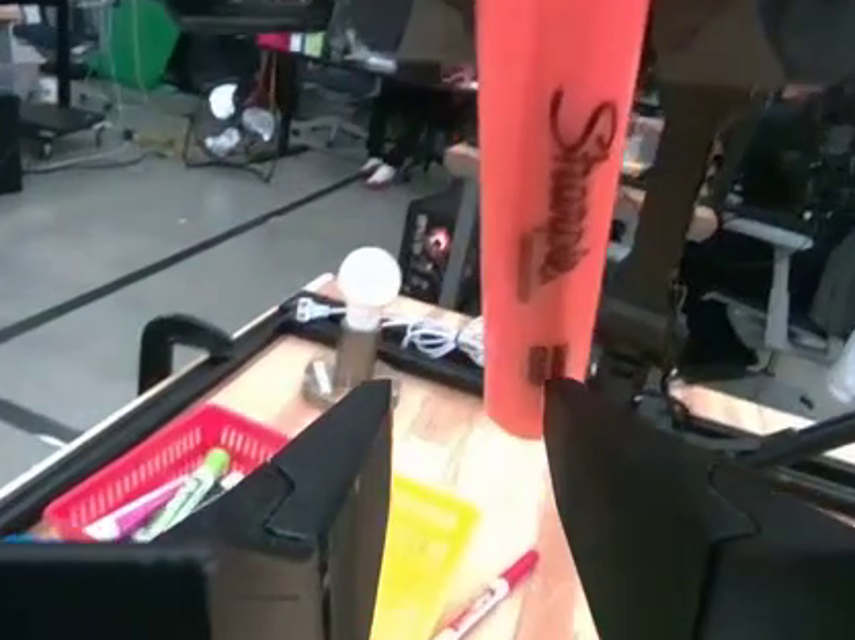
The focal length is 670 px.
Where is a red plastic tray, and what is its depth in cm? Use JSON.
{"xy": [208, 429], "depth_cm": 51.1}
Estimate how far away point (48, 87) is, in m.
4.39
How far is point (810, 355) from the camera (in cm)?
220.8
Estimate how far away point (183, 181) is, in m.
4.09
